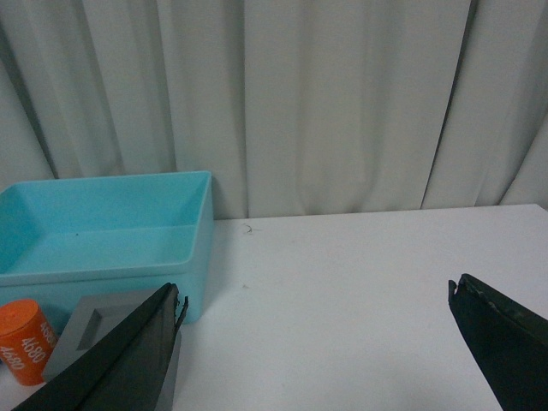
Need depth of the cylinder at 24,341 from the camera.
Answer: 13.0 in
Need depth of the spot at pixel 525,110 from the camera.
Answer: 21.5 in
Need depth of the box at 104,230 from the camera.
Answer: 23.5 in
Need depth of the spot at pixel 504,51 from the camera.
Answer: 18.7 in
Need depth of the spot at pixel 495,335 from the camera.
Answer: 3.3 in
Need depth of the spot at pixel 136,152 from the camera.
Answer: 21.4 in
